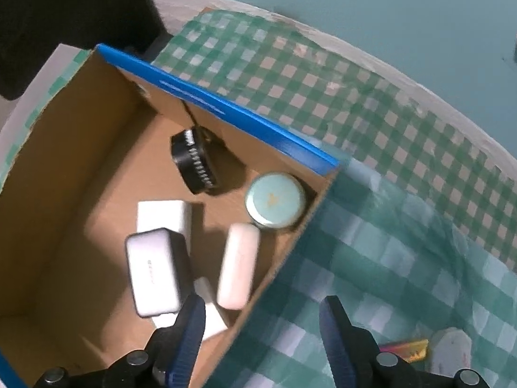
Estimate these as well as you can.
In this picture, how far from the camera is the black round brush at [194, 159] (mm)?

Roughly 222 millimetres from the viewpoint.

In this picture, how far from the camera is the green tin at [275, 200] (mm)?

Roughly 208 millimetres from the viewpoint.

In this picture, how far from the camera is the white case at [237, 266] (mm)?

Roughly 233 millimetres from the viewpoint.

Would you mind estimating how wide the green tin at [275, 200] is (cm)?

4.5 centimetres

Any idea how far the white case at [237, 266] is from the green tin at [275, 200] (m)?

About 0.063 metres, straight-line.

